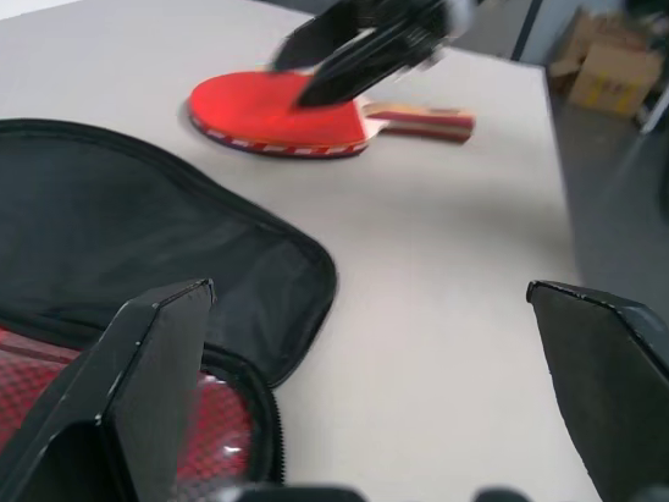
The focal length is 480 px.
Along the viewing direction, how far away is pixel (388, 110) in centimeters? Round it.
=> Around 43cm.
Taking pixel (145, 404) as the closer one, how much farther is pixel (381, 382) in centimeters? Round it.
=> by 16cm
What distance is pixel (161, 176) from the camera at in centimeters? Round it.
=> Roughly 32cm from the viewpoint.
How far back from the lens is pixel (331, 291) in centimeters? Round it.
=> 26cm, roughly.
Measure the straight-line distance from pixel (145, 404) to pixel (226, 409). Report lengths in centimeters. Round it.
=> About 13cm.
Find the real distance, not the image one, between pixel (315, 90) and pixel (331, 291). Report lengths in centimeters. Round it.
=> About 12cm apart.
